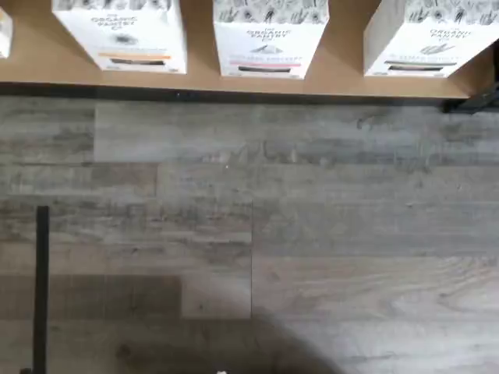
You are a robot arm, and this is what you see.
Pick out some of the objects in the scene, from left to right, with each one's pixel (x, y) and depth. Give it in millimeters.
1. black strip: [39, 89], 715 mm
2. black strip: [42, 248], 717 mm
3. brown wooden shelf: [43, 51], 667 mm
4. white food box: [120, 35], 550 mm
5. white food box: [255, 38], 532 mm
6. white food box: [430, 38], 540 mm

